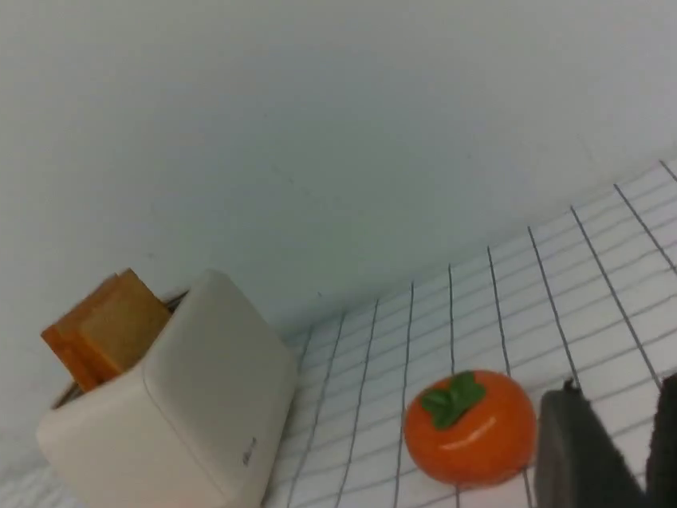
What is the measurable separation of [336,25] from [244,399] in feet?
1.24

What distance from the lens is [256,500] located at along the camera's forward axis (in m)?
0.57

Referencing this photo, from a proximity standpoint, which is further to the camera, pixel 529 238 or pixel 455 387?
pixel 529 238

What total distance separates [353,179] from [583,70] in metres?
0.26

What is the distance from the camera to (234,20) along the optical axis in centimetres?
74.1

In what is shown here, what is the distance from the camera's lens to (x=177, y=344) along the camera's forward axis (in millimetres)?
571

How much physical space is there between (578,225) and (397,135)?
0.21 meters

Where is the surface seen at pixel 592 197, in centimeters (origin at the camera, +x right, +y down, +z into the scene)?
(26.1, -5.8, 75.1)

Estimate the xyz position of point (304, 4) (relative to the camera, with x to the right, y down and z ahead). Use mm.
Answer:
(-34, -248, 724)

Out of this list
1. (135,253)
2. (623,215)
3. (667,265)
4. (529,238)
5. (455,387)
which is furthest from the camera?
(135,253)

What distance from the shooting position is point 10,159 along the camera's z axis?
0.85m

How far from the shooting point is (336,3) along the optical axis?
28.30 inches

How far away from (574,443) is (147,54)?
75.5 cm

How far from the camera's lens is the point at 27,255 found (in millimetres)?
903

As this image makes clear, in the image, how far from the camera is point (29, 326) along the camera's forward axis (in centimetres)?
94.9

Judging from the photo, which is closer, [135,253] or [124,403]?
[124,403]

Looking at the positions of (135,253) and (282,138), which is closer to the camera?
(282,138)

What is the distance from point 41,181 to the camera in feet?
2.81

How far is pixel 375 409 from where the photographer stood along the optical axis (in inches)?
24.83

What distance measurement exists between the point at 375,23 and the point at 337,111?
97 millimetres

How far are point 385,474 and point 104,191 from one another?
50.0cm

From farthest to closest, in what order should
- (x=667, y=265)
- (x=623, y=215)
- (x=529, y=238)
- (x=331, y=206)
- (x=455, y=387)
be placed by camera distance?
(x=331, y=206) > (x=529, y=238) > (x=623, y=215) > (x=667, y=265) > (x=455, y=387)

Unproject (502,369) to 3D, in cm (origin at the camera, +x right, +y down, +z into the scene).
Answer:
(13.0, 9.1, 57.1)
